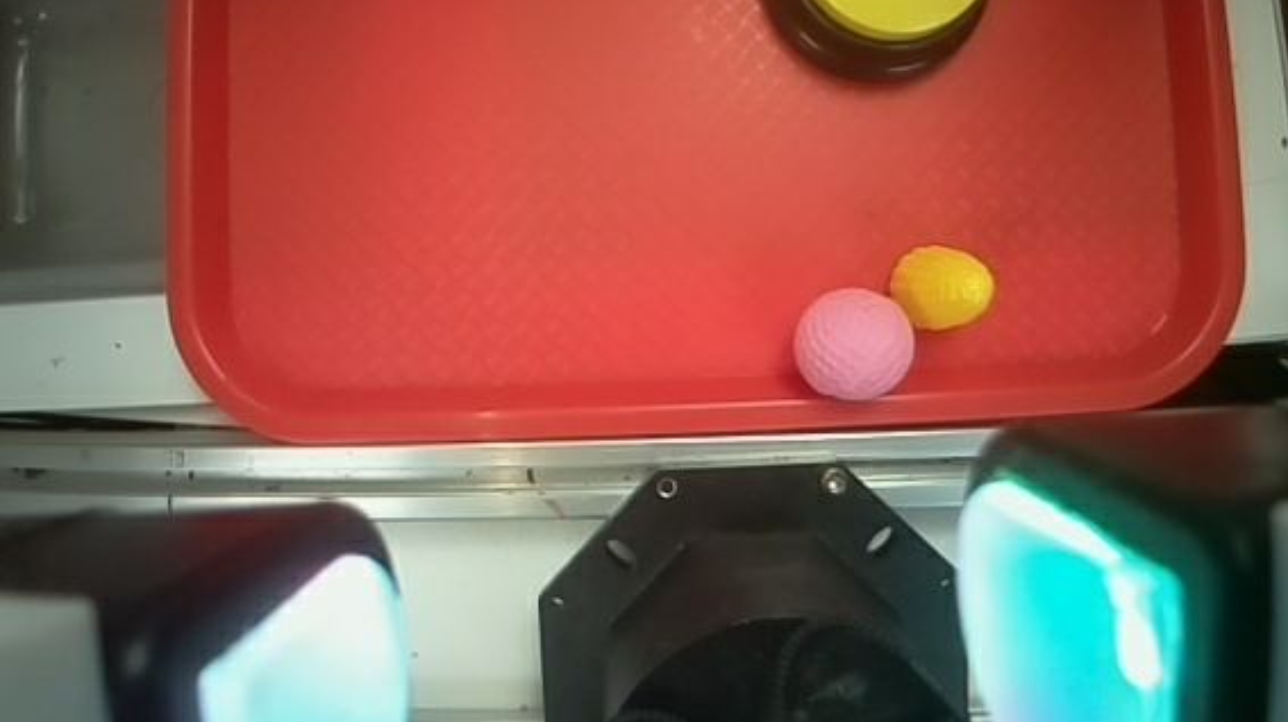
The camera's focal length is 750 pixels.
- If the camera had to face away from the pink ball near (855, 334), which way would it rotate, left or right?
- Left
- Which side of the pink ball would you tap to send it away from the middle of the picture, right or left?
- Left
